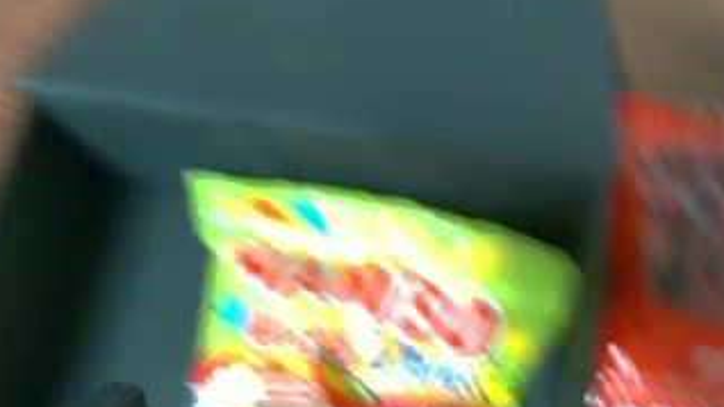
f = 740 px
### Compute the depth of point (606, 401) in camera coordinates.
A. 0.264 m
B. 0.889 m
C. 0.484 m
A

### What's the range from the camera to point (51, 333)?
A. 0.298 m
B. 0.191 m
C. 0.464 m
A

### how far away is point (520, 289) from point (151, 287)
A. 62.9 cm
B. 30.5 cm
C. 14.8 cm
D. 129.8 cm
C

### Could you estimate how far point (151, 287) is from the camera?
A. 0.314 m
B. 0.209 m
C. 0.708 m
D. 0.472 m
A

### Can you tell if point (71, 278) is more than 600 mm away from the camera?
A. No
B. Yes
A

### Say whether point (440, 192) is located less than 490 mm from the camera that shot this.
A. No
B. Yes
B

